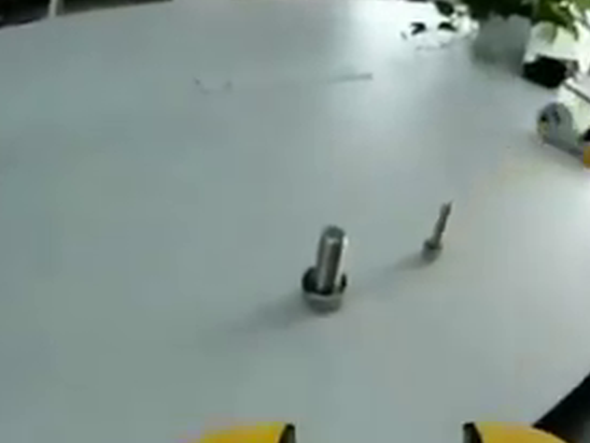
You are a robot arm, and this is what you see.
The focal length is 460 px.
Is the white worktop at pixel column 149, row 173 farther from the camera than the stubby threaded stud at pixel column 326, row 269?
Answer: yep
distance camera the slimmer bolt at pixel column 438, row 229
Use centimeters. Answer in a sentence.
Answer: The camera is separated from the slimmer bolt at pixel column 438, row 229 by 40.9 centimeters.
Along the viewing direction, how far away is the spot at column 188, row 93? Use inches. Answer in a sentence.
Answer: The spot at column 188, row 93 lies at roughly 25.0 inches from the camera.
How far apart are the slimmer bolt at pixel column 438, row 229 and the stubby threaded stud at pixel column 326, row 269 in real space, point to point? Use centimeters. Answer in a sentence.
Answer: From the slimmer bolt at pixel column 438, row 229 to the stubby threaded stud at pixel column 326, row 269 it is 13.7 centimeters.
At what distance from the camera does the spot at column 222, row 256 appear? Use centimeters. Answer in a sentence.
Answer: The camera is separated from the spot at column 222, row 256 by 39.1 centimeters.
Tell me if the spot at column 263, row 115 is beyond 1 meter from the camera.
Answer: nope
